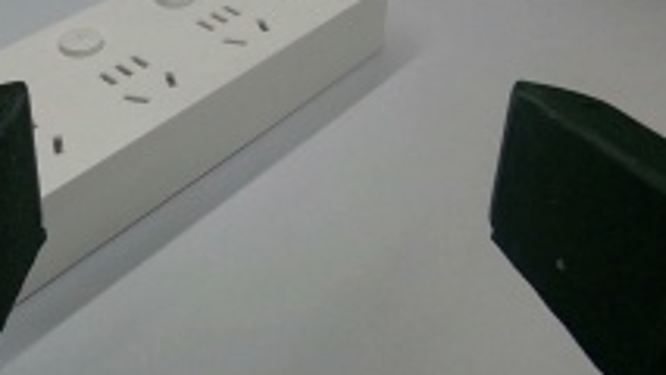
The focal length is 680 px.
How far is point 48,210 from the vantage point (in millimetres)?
169

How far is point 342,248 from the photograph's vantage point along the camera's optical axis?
202 millimetres

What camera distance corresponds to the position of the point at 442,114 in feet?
0.827

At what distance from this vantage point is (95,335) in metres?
0.172

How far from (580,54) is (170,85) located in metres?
0.170

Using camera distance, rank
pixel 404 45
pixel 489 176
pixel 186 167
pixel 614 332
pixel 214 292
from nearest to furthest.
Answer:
1. pixel 614 332
2. pixel 214 292
3. pixel 186 167
4. pixel 489 176
5. pixel 404 45

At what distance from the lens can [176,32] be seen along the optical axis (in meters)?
0.223

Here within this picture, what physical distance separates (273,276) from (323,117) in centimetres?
7.4

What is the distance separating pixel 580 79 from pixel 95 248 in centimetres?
19.0

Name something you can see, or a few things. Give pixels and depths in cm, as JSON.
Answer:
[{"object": "strip", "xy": [136, 92], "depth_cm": 19.9}]

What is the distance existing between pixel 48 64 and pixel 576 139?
16.8 centimetres

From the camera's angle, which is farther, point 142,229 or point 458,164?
point 458,164

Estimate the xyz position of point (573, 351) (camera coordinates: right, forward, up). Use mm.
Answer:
(60, 186, -41)

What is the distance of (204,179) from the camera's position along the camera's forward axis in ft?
0.712

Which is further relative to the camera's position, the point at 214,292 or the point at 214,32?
the point at 214,32

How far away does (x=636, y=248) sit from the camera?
0.086 m

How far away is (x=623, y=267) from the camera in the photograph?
0.289 feet

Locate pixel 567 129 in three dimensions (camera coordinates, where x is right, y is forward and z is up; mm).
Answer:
(31, 97, 8)
